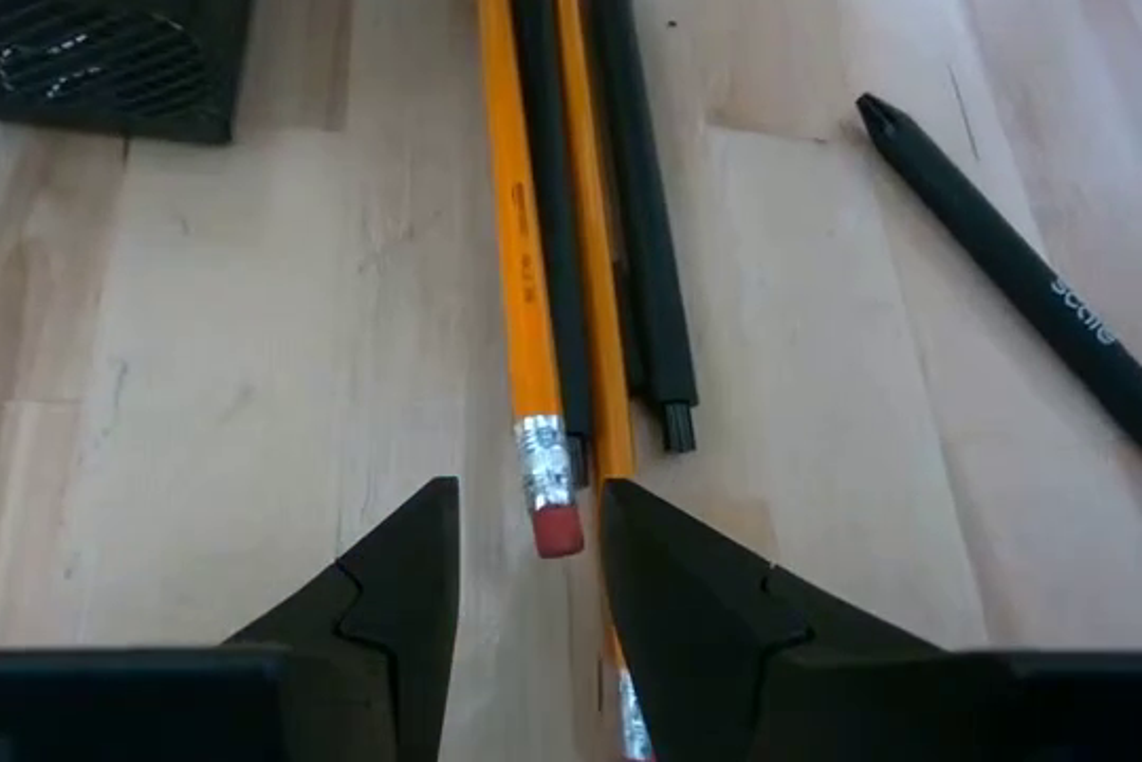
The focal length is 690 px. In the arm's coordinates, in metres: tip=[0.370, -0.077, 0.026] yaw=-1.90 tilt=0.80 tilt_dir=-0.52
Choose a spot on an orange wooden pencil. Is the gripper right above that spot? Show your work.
Orange wooden pencil: pixel (533, 371)
Going straight down, the gripper lands at: (524, 518)
Gap right in the image ≈ 0.002 m
Gap up in the image ≈ 0.027 m
Image right, in the arm's axes = (cos(yaw), sin(yaw)) = (cos(-1.90), sin(-1.90)) = (-0.323, -0.946)
Image up, in the arm's axes = (-sin(yaw), cos(yaw)) = (0.946, -0.323)
Move = gap right * image right + gap up * image up = 0.002 * (-0.323, -0.946) + 0.027 * (0.946, -0.323) = (0.025, -0.011) m
Target = tip + move = (0.370, -0.077) + (0.025, -0.011) = (0.395, -0.088) m
Distance to move = sqrt(0.025^2 + (-0.011)^2) = 0.027 m
Lined up (within 0.02 m)? 0.027 >= 0.02, so no
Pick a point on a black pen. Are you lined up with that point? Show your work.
Black pen: pixel (1069, 324)
Going straight down, the gripper lands at: (524, 518)
Gap right in the image ≈ 0.132 m
Gap up in the image ≈ 0.050 m
Image right, in the arm's axes = (cos(yaw), sin(yaw)) = (cos(-1.90), sin(-1.90)) = (-0.323, -0.946)
Image up, in the arm's axes = (-sin(yaw), cos(yaw)) = (0.946, -0.323)
Move = gap right * image right + gap up * image up = 0.132 * (-0.323, -0.946) + 0.050 * (0.946, -0.323) = (0.005, -0.141) m
Target = tip + move = (0.370, -0.077) + (0.005, -0.141) = (0.375, -0.218) m
Distance to move = sqrt(0.005^2 + (-0.141)^2) = 0.141 m
Lined up (within 0.02 m)? 0.141 >= 0.02, so no
